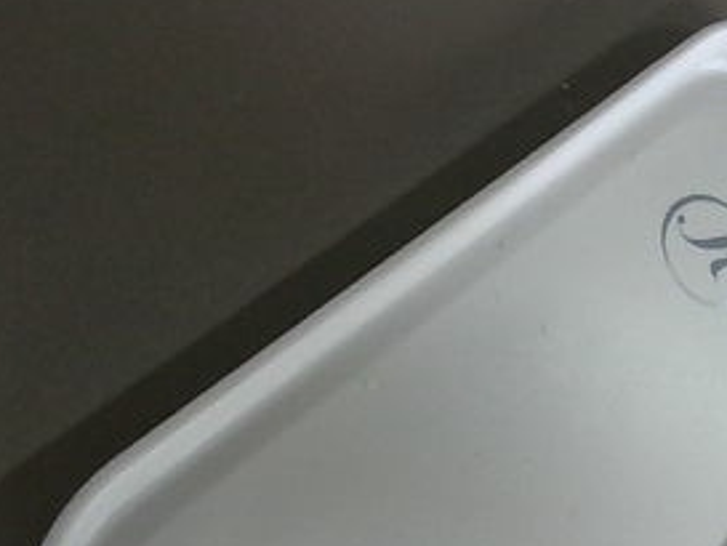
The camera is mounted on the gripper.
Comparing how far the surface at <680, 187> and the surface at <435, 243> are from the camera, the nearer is the surface at <435, 243>.
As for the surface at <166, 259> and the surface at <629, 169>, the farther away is the surface at <629, 169>.
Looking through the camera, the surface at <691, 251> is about 27 centimetres away.
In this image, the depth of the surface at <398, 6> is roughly 25 centimetres.
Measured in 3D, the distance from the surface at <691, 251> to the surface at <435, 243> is 7 centimetres.
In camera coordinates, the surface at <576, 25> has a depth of 27 centimetres.
